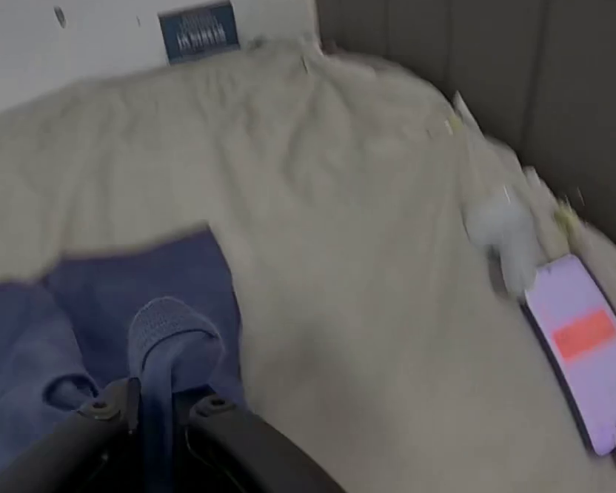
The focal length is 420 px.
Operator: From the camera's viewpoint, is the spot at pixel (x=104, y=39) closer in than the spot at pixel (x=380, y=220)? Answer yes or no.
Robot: no
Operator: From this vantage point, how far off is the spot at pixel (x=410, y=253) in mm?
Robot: 375
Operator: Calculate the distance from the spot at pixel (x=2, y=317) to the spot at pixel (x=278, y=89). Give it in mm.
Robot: 517
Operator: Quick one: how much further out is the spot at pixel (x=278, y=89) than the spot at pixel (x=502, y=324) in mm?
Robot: 314
